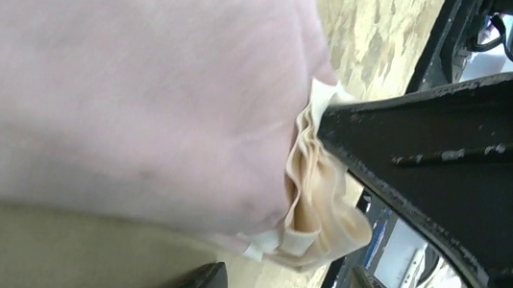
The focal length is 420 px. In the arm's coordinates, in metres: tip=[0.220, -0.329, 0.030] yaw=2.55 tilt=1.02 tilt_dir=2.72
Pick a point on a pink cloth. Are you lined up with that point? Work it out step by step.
Pink cloth: pixel (102, 88)
Spot straight below the gripper: (246, 252)
Offset right in the picture ≈ -0.038 m
Offset up in the picture ≈ 0.079 m
Picture right, in the arm's axes = (cos(yaw), sin(yaw)) = (cos(2.55), sin(2.55)) = (-0.830, 0.558)
Picture up, in the arm's axes = (-sin(yaw), cos(yaw)) = (-0.558, -0.830)
Move = offset right × picture right + offset up × picture up = -0.038 × (-0.830, 0.558) + 0.079 × (-0.558, -0.830) = (-0.013, -0.087) m
Goal = tip + move = (0.220, -0.329) + (-0.013, -0.087) = (0.207, -0.416) m
Length of the move = √((-0.013)² + (-0.087)²) = 0.088 m
Lined up (within 0.02 m)? 0.088 ≥ 0.02, so no
